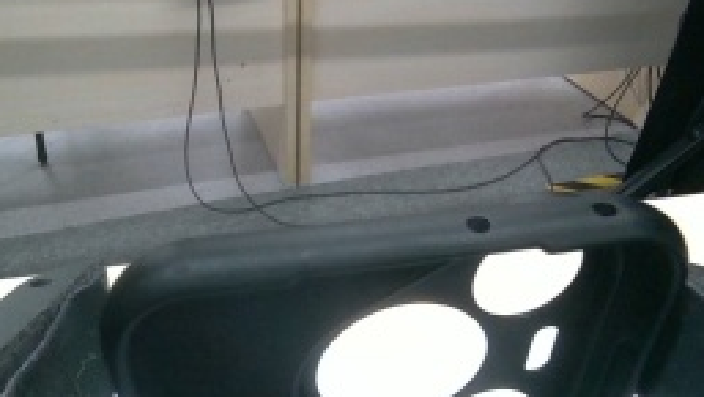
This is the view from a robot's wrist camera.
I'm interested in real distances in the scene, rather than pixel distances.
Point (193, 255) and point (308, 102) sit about 143 cm from each other.
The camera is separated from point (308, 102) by 148 cm.
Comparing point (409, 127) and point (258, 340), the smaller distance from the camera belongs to point (258, 340).
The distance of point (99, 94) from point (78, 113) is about 7 cm.
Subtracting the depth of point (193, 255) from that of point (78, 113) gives 121 cm.
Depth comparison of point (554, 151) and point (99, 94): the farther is point (554, 151).
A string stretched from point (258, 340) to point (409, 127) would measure 189 cm.
